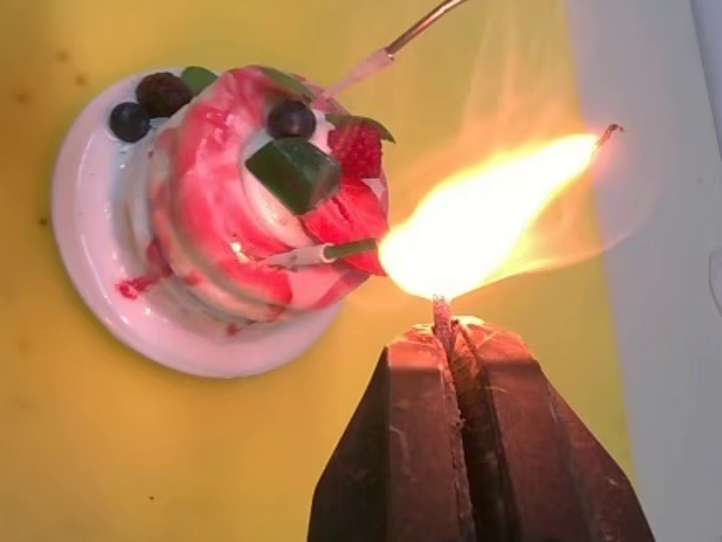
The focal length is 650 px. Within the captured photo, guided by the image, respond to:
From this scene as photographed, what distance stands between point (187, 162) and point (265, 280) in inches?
1.64

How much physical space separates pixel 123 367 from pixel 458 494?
19.8cm

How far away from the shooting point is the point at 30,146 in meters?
0.232

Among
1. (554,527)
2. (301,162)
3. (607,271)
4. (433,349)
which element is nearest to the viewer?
(554,527)

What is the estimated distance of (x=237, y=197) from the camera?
0.194 metres

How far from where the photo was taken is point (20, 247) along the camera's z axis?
0.733ft

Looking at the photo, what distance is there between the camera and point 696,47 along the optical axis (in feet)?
2.135

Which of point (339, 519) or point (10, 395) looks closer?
point (339, 519)

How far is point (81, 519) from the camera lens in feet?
0.716

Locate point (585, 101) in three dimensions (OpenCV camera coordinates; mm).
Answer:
(170, -128, 479)

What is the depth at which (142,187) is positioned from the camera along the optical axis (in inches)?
8.40

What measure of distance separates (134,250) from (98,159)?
0.117 feet

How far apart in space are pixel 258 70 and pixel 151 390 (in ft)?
0.397

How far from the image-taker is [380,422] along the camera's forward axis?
0.238 feet

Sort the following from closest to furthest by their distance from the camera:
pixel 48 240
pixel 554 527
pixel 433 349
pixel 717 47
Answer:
pixel 554 527, pixel 433 349, pixel 48 240, pixel 717 47

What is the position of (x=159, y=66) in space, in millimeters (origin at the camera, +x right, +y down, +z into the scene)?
(-81, -82, 264)

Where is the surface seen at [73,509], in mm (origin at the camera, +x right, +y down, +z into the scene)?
(-95, 79, 218)

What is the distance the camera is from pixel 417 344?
0.086 metres

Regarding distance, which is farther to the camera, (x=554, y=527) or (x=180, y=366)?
(x=180, y=366)

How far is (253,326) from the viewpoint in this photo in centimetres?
24.5

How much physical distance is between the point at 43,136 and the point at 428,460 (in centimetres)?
21.8

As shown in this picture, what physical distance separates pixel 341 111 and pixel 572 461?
16.1 centimetres
